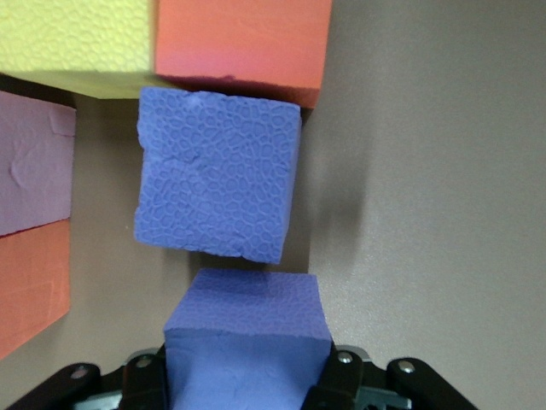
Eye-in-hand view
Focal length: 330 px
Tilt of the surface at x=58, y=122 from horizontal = 90 deg
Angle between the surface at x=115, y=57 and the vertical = 89 deg
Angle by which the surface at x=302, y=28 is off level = 1 deg
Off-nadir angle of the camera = 10 deg
